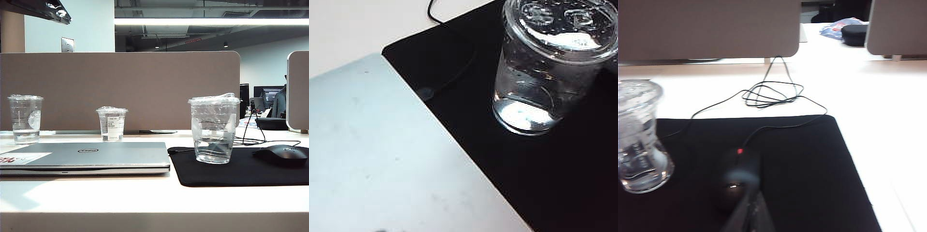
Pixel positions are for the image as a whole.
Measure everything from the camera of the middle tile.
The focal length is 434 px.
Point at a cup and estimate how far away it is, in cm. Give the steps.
Location: (556, 60)
Edges: (500, 55), (603, 66)
Apparent size = √((603 − 500)² + (66 − 55)²) = 104 px
True size ≈ 8.1 cm
Distance from the camera = focal length × true size / apparent size = 434 × 8.1 / 104 = 33.8 cm
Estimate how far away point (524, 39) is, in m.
0.330
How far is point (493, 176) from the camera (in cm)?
38.3
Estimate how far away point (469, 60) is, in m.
0.475
